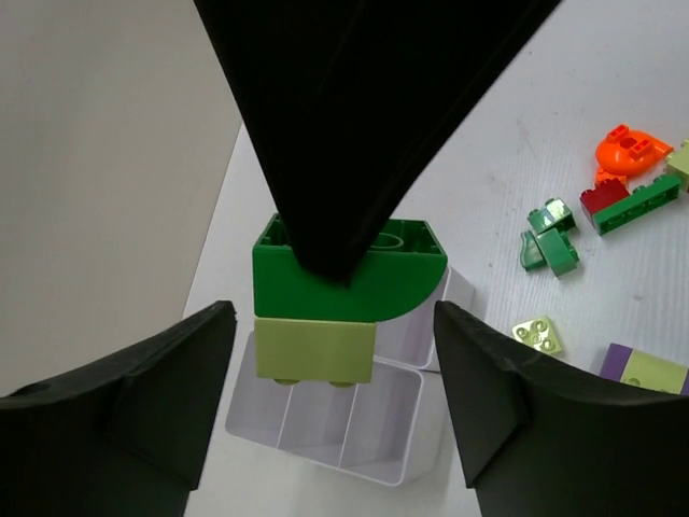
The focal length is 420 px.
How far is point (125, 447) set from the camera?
79 millimetres

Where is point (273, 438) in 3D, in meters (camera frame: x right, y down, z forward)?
(-0.067, 0.159, 0.381)

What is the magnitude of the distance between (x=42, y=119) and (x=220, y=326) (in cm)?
50.0

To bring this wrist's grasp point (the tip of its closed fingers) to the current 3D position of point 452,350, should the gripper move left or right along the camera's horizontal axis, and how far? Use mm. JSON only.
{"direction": "right", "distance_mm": 37}

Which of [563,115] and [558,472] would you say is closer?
[558,472]

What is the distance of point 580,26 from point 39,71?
591 mm

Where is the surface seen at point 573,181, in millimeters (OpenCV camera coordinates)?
(211, -77, 390)

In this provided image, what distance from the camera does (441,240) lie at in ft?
1.469

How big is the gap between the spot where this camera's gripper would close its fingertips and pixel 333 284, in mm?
46

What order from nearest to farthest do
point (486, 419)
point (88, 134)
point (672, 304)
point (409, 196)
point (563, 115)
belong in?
point (486, 419) < point (672, 304) < point (563, 115) < point (409, 196) < point (88, 134)

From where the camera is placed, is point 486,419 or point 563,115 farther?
point 563,115

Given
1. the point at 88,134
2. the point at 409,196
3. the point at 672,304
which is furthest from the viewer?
the point at 88,134

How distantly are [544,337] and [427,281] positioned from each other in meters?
0.291

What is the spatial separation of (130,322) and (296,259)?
22.92 inches

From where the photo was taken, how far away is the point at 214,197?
68.5 cm

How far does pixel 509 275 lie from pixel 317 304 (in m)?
0.335

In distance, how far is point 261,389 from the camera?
15.50 inches

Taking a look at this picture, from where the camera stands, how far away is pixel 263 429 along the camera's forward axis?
39.7 centimetres

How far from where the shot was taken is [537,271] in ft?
1.268

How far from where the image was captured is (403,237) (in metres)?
0.126

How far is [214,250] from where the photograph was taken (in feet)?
2.154

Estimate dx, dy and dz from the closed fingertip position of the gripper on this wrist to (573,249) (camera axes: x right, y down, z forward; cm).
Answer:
(19.4, -2.9, 20.0)

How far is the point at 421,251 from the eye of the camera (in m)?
0.118

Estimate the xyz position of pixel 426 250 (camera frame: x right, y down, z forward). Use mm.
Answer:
(21, -4, 114)

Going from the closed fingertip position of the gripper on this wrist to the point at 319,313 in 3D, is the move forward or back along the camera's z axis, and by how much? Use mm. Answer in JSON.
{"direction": "back", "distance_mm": 41}

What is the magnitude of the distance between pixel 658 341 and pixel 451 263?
0.185 m
